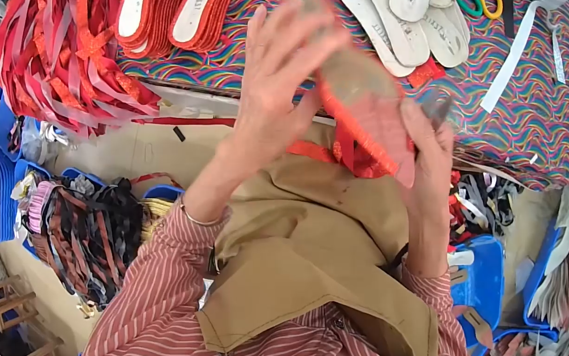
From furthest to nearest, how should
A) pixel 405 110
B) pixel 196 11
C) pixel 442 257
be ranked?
pixel 196 11, pixel 442 257, pixel 405 110

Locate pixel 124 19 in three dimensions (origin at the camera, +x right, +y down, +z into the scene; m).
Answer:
(-0.223, -0.224, 0.312)

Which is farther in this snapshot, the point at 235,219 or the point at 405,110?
the point at 235,219

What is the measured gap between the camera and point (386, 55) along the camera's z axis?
14.09 inches

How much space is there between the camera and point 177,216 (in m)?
0.330

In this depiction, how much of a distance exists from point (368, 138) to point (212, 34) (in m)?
0.294

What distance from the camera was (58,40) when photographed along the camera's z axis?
0.366 m

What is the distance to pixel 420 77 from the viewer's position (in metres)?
0.363

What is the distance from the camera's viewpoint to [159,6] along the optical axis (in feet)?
1.137

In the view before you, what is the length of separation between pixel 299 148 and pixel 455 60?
0.952 ft

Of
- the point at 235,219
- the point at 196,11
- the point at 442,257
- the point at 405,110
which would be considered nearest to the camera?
the point at 405,110

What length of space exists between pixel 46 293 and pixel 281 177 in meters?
2.337

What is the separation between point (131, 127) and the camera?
3.954 ft

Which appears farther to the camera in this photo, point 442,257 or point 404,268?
point 404,268

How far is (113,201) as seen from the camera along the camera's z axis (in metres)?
0.995

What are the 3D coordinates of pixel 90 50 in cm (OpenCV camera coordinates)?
(-35.4, -23.3, 39.9)

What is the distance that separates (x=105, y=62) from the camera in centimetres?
40.6

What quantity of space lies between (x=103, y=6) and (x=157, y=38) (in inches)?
7.91

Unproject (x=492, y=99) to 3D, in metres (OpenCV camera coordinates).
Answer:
(0.331, -0.114, 0.349)

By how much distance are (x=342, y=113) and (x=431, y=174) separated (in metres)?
0.104

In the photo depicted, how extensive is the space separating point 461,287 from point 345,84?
1.263 meters

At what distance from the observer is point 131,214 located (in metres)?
0.943

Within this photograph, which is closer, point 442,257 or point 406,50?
point 442,257
